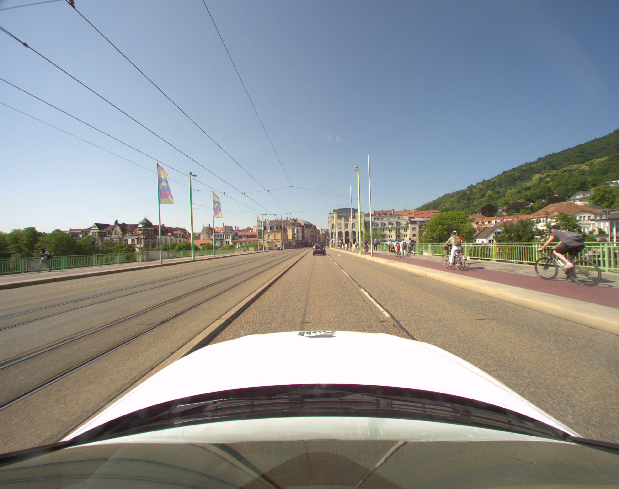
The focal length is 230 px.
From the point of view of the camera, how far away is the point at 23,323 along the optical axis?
474 cm

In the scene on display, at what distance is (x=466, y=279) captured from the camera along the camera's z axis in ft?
25.6

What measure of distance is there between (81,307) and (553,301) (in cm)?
1112

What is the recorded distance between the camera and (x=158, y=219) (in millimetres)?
22805

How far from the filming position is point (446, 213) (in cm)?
6350

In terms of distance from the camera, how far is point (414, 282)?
875 centimetres

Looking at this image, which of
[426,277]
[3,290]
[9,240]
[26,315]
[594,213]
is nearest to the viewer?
[26,315]

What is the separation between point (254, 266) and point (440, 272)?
1149 centimetres

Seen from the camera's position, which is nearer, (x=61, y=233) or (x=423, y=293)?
(x=423, y=293)

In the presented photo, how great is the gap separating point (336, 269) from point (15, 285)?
1628cm

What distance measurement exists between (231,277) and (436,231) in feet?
200

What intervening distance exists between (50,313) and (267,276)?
6.49m

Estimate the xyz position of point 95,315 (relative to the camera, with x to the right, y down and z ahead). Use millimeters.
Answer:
(-4791, 1559, 5089)

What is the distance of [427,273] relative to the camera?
10033 millimetres

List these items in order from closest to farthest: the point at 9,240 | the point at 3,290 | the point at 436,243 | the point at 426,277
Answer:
the point at 426,277 < the point at 3,290 < the point at 436,243 < the point at 9,240

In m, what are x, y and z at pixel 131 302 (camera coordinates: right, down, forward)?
(-4.96, 1.58, 6.29)

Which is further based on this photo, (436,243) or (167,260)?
(167,260)

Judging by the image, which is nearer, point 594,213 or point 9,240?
point 9,240

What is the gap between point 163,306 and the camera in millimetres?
5744

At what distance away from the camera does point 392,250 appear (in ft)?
92.1

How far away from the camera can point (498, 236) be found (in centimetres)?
7646

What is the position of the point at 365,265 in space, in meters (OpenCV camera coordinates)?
(3.53, 1.52, 15.75)

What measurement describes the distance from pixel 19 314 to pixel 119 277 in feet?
31.5
